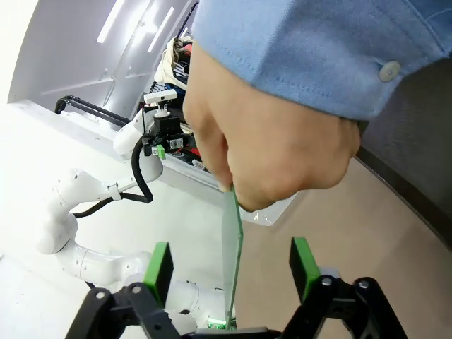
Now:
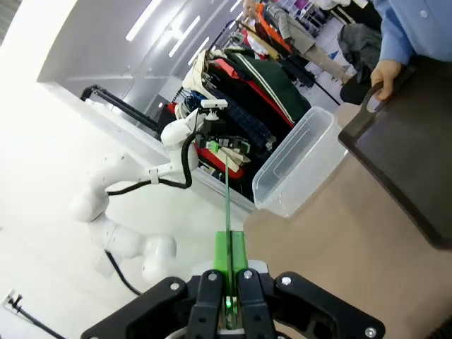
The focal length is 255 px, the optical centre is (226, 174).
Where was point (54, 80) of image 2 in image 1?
[25, 98]
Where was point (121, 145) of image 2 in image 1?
[100, 154]
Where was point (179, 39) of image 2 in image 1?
[155, 33]
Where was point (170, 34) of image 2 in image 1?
[144, 29]
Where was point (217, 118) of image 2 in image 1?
[167, 113]
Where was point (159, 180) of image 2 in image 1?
[122, 195]
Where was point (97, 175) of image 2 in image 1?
[53, 201]
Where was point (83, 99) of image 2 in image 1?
[58, 112]
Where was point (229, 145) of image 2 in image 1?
[185, 146]
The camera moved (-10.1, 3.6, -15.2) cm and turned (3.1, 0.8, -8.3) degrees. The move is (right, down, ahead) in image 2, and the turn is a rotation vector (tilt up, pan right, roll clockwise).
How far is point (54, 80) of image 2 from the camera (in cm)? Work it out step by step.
In image 1: (25, 98)
Lens distortion: too large to triangulate
Depth by eye ≈ 185.0 cm
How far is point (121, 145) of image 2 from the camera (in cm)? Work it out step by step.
In image 1: (100, 154)
Lens distortion: too large to triangulate
Depth by eye ≈ 178.2 cm
